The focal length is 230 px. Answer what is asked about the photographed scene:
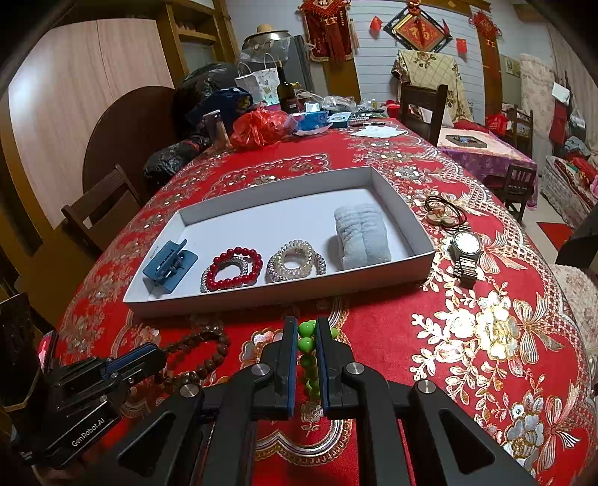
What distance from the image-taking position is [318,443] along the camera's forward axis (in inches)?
4.76

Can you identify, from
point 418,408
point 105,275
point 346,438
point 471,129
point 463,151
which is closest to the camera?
point 418,408

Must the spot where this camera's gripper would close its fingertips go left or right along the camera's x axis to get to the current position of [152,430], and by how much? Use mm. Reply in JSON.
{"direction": "left", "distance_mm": 44}

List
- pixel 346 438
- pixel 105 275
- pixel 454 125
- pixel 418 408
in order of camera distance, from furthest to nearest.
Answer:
1. pixel 454 125
2. pixel 105 275
3. pixel 346 438
4. pixel 418 408

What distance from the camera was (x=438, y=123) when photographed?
0.523 metres

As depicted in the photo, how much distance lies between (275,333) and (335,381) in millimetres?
130

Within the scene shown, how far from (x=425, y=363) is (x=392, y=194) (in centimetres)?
20.5

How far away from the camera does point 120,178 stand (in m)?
0.774

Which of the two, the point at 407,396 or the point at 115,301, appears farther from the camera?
the point at 115,301

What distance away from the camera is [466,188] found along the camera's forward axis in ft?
0.982

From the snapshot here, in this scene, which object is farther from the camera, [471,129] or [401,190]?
[471,129]

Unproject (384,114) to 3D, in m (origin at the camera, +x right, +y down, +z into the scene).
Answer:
(0.380, -0.689, 0.828)

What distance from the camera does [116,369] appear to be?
4.70 inches

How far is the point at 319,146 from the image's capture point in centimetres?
56.8

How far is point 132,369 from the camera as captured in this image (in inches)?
5.09

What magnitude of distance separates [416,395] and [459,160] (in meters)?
1.860

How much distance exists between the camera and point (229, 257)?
10.27 inches

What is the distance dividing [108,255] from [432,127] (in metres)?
0.977

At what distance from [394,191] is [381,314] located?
0.160 m

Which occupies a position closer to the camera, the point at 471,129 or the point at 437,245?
the point at 437,245

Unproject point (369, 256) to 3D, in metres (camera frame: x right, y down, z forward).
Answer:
(0.059, -0.009, 0.192)

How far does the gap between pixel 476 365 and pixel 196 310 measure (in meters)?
0.261

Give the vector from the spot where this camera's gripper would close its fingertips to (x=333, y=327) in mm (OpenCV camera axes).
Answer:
(26, 14, 57)

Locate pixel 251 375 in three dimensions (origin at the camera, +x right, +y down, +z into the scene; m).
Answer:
(-0.017, 0.037, 0.071)

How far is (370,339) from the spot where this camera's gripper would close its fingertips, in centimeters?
7.1

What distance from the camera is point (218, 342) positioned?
196 mm

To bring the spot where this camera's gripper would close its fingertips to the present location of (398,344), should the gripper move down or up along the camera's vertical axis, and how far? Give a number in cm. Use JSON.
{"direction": "down", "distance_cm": 2.4}
